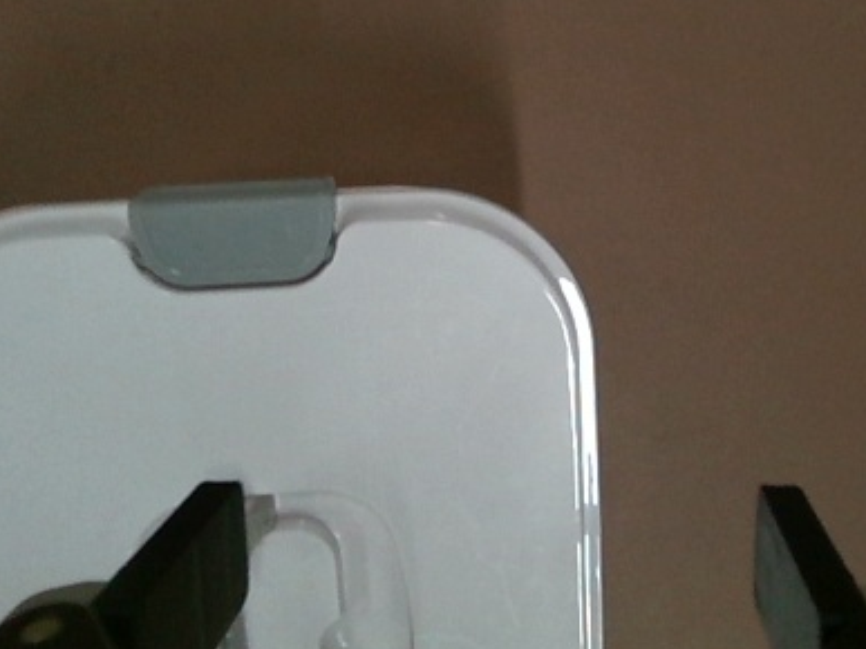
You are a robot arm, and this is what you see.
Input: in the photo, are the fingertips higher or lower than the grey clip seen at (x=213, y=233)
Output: lower
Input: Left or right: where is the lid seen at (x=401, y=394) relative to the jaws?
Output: left
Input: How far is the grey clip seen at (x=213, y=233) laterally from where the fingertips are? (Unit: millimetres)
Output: left by 99 millimetres
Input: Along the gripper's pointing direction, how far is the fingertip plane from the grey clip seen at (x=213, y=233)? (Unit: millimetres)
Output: 116 millimetres
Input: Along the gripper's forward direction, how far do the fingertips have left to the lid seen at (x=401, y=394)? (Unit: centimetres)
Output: 13.3 centimetres
